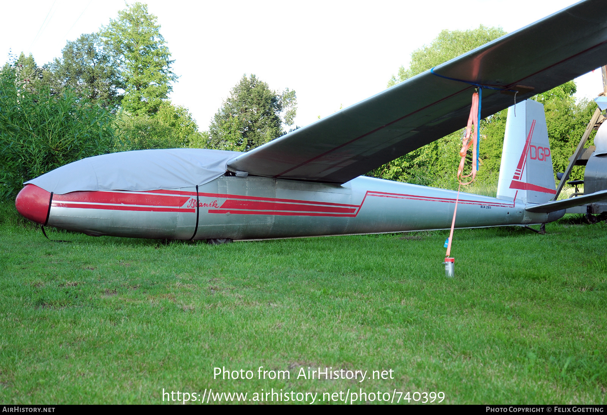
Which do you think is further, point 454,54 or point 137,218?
point 454,54

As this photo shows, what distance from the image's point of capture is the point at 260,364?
2109mm

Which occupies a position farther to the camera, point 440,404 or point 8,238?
point 8,238

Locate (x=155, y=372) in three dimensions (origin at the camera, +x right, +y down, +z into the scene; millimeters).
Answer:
(-778, 868, 2014)

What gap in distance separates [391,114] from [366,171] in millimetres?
2306

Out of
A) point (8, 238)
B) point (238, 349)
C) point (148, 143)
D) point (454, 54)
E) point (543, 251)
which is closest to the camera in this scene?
point (238, 349)

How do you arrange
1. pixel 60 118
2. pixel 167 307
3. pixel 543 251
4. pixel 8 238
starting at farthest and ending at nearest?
pixel 60 118, pixel 8 238, pixel 543 251, pixel 167 307

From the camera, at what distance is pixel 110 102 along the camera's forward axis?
1378 inches

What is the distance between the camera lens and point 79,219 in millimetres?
5852

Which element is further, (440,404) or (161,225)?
(161,225)

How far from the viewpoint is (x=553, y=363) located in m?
2.12

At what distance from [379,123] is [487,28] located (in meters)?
35.9

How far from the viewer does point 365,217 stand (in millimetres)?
8031

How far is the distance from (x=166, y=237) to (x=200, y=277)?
2419 millimetres

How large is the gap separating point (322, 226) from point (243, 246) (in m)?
1.90

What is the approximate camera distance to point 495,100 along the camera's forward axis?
17.2 ft

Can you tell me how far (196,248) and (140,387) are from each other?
4261 millimetres

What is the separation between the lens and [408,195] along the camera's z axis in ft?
27.3

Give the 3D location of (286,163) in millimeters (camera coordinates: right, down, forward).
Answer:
(-285, -763, 6605)

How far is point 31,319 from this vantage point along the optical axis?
2805 millimetres

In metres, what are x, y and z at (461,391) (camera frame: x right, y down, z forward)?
(0.75, 0.88, 1.82)

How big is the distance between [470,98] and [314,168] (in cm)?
286

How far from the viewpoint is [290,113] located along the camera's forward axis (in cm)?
4094
